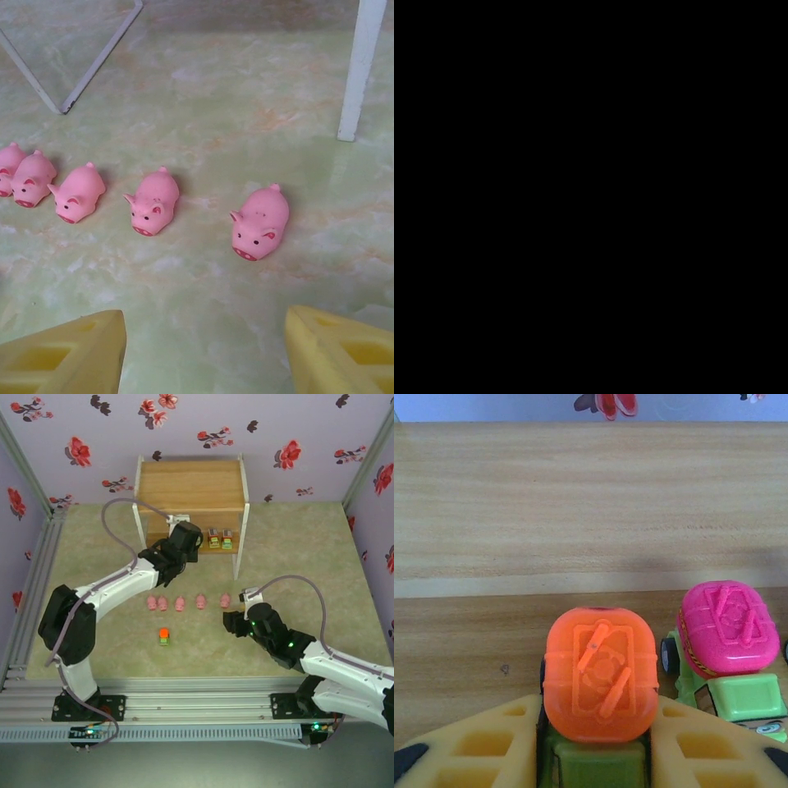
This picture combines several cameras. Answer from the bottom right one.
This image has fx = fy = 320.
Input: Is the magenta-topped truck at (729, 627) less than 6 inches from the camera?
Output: Yes
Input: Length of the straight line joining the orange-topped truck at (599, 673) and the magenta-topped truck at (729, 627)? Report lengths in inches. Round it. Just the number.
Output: 2
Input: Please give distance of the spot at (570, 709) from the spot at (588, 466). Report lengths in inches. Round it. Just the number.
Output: 6
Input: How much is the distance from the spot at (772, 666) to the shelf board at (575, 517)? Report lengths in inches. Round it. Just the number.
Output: 4
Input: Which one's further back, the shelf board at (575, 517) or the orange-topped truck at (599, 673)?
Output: shelf board
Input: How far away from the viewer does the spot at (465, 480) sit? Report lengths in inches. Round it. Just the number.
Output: 6
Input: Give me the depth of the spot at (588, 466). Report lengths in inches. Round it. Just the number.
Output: 7
